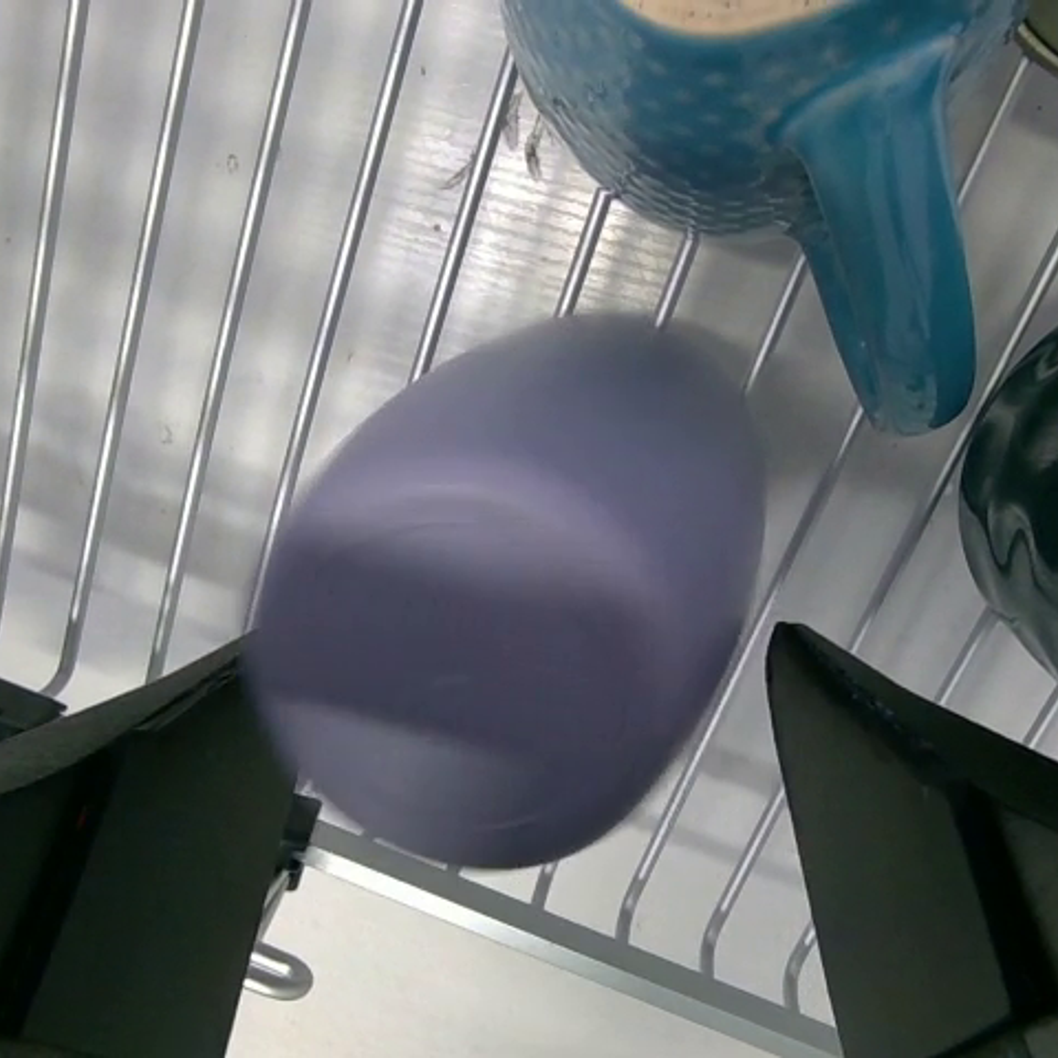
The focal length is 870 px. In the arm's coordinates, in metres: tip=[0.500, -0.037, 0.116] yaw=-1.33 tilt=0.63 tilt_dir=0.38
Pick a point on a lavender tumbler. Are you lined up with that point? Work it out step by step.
Lavender tumbler: at (514, 596)
Going straight down, the gripper lands at: (542, 637)
Error right in the picture ≈ 0.005 m (as if seen from straight overhead; perspective puts the point's pixel left of the landing spot)
Error up in the picture ≈ 0.025 m
Picture right, in the arm's axes = (cos(yaw), sin(yaw)) = (cos(-1.33), sin(-1.33)) = (0.238, -0.971)
Picture up, in the arm's axes = (-sin(yaw), cos(yaw)) = (0.971, 0.238)
Move = error right × picture right + error up × picture up = 0.005 × (0.238, -0.971) + 0.025 × (0.971, 0.238) = (0.025, 0.001) m
New position = tip + move = (0.500, -0.037) + (0.025, 0.001) = (0.525, -0.036) m
Distance to move = √(0.025² + 0.001²) = 0.025 m
Lined up (within 0.02 m)? 0.025 ≥ 0.02, so no
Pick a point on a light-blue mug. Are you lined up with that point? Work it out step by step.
Light-blue mug: at (757, 111)
Going straight down, the gripper lands at: (542, 637)
Error right in the picture ≈ 0.029 m
Error up in the picture ≈ 0.075 m
Picture right, in the arm's axes = (cos(yaw), sin(yaw)) = (cos(-1.33), sin(-1.33)) = (0.238, -0.971)
Picture up, in the arm's axes = (-sin(yaw), cos(yaw)) = (0.971, 0.238)
Move = error right × picture right + error up × picture up = 0.029 × (0.238, -0.971) + 0.075 × (0.971, 0.238) = (0.080, -0.010) m
New position = tip + move = (0.500, -0.037) + (0.080, -0.010) = (0.580, -0.047) m
Distance to move = √(0.080² + (-0.010)²) = 0.081 m
Lined up (within 0.02 m)? 0.081 ≥ 0.02, so no
